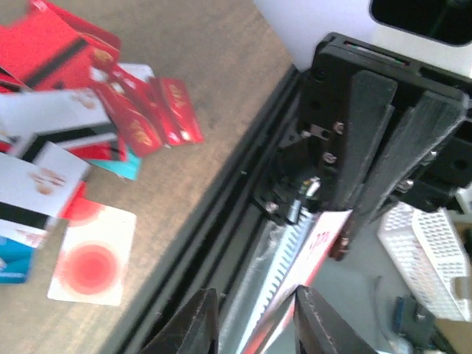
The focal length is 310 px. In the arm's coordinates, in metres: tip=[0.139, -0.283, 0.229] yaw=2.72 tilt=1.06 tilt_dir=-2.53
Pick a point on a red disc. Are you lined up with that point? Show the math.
Red disc: pixel (91, 257)
Going straight down, the gripper lands at: (69, 320)
Offset right in the image ≈ 0.007 m
Offset up in the image ≈ 0.051 m
Image right, in the arm's axes = (cos(yaw), sin(yaw)) = (cos(2.72), sin(2.72)) = (-0.912, 0.409)
Image up, in the arm's axes = (-sin(yaw), cos(yaw)) = (-0.409, -0.912)
Move = offset right × image right + offset up × image up = 0.007 × (-0.912, 0.409) + 0.051 × (-0.409, -0.912) = (-0.027, -0.044) m
Goal = tip + move = (0.139, -0.283) + (-0.027, -0.044) = (0.112, -0.327) m
Distance to move = √((-0.027)² + (-0.044)²) = 0.052 m
Lined up (within 0.02 m)? 0.052 ≥ 0.02, so no
